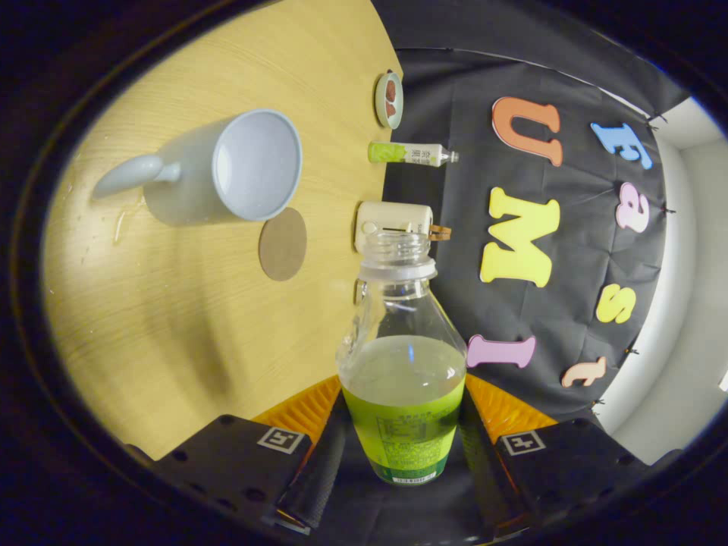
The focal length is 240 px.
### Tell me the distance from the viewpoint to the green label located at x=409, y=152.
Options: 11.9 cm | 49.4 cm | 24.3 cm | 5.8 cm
49.4 cm

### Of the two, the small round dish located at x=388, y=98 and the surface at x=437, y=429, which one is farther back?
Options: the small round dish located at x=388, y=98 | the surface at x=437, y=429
the small round dish located at x=388, y=98

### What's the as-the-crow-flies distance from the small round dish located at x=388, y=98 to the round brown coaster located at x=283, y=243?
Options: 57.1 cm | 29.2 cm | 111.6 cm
57.1 cm

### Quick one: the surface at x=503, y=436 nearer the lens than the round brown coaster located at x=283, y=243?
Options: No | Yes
Yes

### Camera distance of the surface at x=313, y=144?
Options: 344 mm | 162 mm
344 mm

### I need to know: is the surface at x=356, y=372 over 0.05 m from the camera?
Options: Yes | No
Yes

